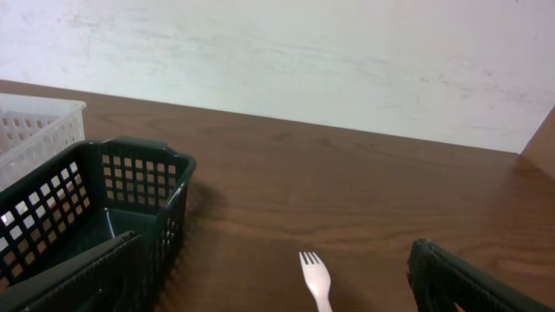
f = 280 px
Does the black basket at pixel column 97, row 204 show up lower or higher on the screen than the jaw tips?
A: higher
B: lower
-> A: higher
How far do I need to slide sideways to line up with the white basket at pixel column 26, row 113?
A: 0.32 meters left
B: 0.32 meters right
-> A: 0.32 meters left
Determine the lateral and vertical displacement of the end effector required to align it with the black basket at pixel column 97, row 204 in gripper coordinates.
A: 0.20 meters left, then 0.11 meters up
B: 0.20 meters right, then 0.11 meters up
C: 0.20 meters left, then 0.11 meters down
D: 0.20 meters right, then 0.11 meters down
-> C: 0.20 meters left, then 0.11 meters down
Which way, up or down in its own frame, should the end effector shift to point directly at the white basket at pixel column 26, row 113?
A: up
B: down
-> B: down
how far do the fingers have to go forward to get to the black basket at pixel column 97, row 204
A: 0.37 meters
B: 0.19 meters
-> B: 0.19 meters
